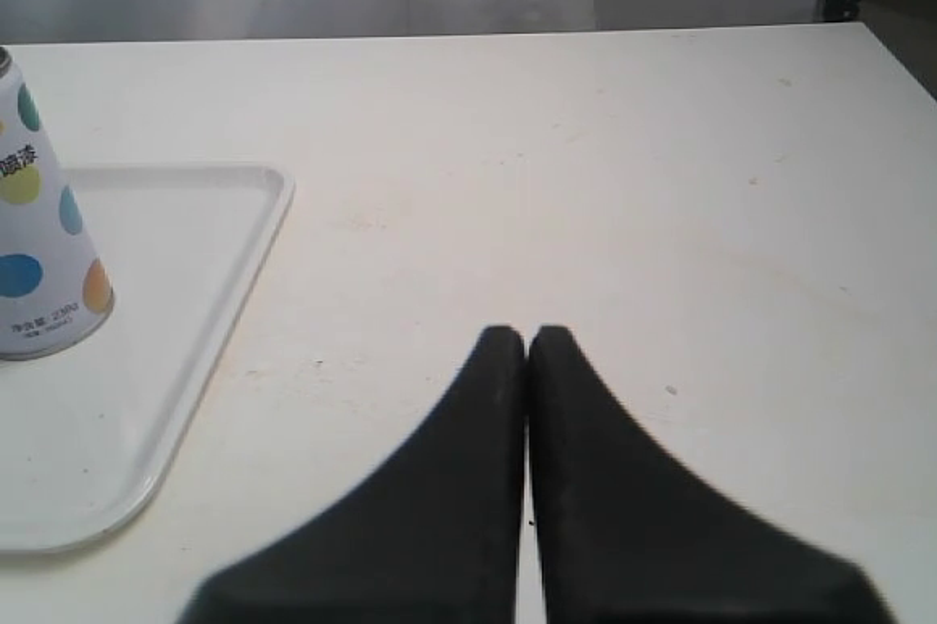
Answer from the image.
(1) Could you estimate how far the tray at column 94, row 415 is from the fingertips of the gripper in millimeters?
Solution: approx 293 mm
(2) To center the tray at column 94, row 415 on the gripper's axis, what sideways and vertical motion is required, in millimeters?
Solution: The gripper should go 179 mm to the left and 129 mm down.
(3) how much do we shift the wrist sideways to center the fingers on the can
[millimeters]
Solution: About 206 mm to the left.
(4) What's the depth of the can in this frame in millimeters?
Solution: I'd estimate 361 mm.
